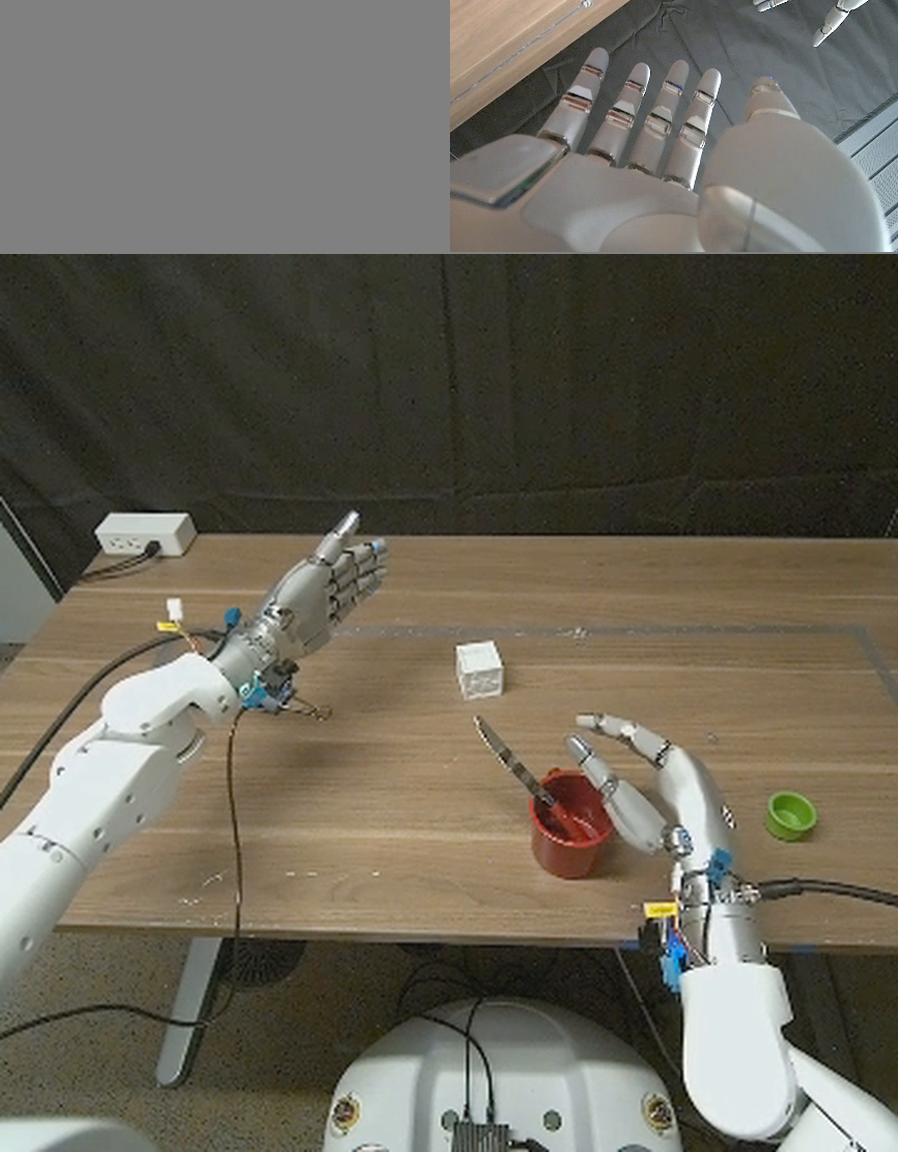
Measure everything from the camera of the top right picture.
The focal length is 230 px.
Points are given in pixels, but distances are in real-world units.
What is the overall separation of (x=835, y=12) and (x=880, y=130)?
1.822 m

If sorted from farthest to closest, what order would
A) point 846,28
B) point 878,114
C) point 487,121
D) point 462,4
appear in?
point 878,114 → point 846,28 → point 487,121 → point 462,4

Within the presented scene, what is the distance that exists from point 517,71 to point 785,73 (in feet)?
2.760

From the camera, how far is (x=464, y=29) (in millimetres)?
235

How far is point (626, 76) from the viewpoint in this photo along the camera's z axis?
2.402ft

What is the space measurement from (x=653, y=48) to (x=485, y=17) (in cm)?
52.3

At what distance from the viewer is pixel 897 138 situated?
1.632 meters

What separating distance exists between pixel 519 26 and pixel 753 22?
69.6 centimetres

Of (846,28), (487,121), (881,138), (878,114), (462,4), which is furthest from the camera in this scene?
(881,138)

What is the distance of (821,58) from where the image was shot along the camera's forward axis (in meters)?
0.857

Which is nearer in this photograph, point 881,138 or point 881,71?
point 881,71

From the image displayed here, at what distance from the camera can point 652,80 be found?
75.3 centimetres

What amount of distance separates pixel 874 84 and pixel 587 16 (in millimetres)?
1071

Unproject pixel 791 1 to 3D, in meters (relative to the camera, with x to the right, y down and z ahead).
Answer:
(0.399, -0.393, 0.784)

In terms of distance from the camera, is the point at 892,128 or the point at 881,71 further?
the point at 892,128

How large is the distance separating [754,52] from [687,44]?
0.796ft

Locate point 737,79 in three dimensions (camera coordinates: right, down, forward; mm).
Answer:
(223, -153, 815)

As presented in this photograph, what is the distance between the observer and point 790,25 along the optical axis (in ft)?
2.636

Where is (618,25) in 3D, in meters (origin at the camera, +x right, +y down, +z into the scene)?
(-0.172, -0.286, 0.687)

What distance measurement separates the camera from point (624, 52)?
2.337 feet

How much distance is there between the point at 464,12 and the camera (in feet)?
0.684

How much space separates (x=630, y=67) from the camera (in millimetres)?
727

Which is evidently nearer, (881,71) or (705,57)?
(705,57)
